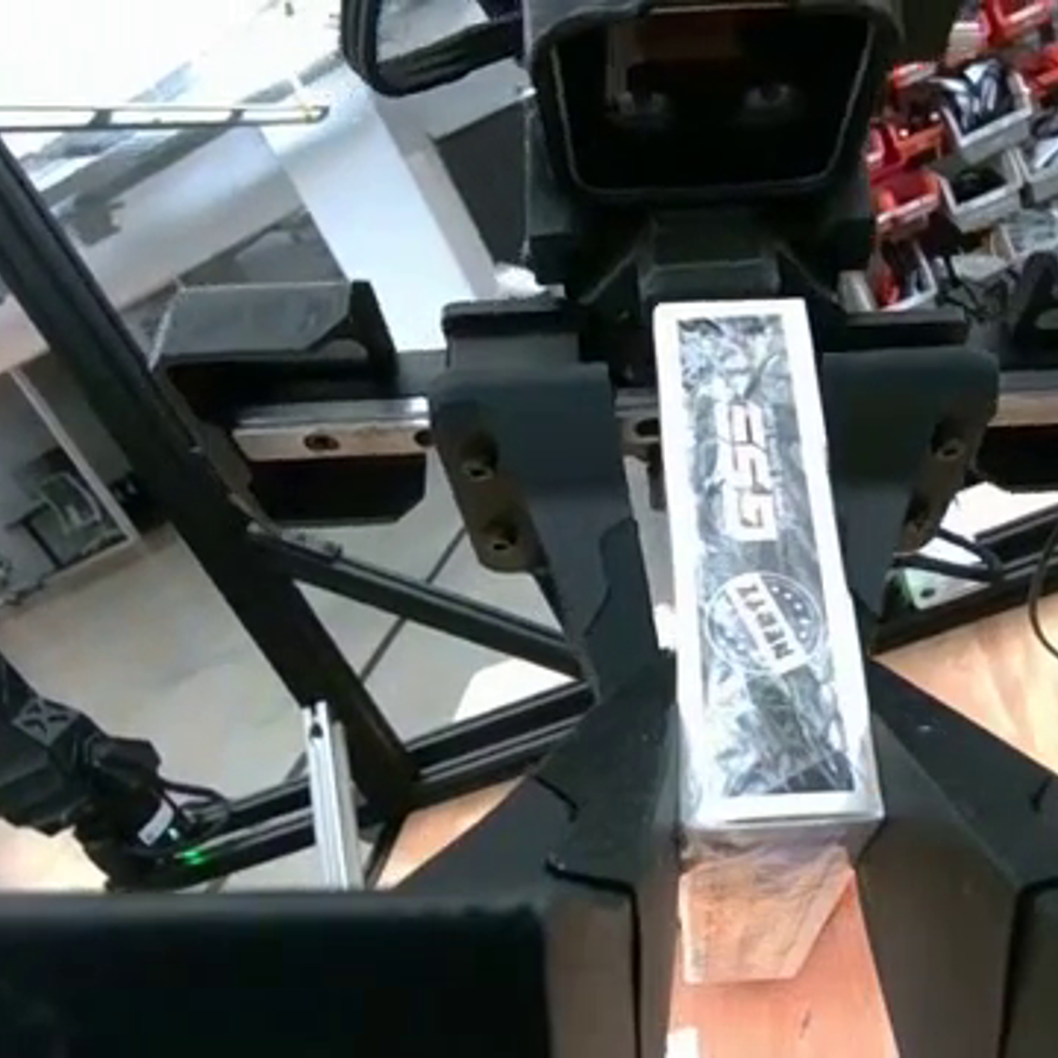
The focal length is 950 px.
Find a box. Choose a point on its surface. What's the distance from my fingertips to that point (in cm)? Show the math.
Where the fingertips would meet: pixel (754, 696), depth ≈ 10.9 cm
Box: pixel (780, 812), depth ≈ 8.9 cm
Ahead = object depth - fingertip depth = 8.9 - 10.9 = -2.0 cm
Right of the fingertips ≈ 0.1 cm
Down from the fingertips ≈ 0.8 cm
Distance = √(ahead² + right² + down²) = √((-2.0)² + 0.1² + 0.8²) = 2.2 cm
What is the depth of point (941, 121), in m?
1.935
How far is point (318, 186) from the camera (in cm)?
471.7
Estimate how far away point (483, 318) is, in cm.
16.4
